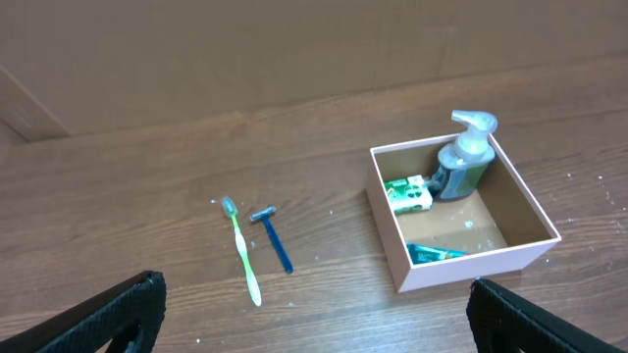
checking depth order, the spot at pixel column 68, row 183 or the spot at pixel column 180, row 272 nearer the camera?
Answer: spot at pixel column 180, row 272
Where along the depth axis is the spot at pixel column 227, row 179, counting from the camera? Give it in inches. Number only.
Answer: 23.2
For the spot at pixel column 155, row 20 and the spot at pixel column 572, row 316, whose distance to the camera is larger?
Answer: spot at pixel column 155, row 20
